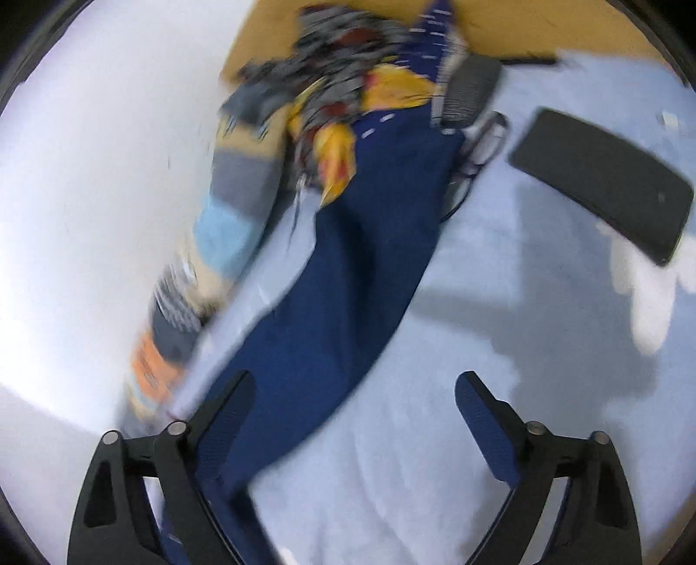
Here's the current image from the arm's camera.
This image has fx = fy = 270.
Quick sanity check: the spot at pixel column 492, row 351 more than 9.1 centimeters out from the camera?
Yes.
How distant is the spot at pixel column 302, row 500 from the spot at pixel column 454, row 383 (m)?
0.184
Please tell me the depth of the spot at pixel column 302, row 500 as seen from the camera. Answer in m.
0.202
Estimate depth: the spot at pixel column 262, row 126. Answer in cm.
38.3
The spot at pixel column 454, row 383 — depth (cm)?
17.2
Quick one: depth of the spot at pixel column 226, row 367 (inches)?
15.3
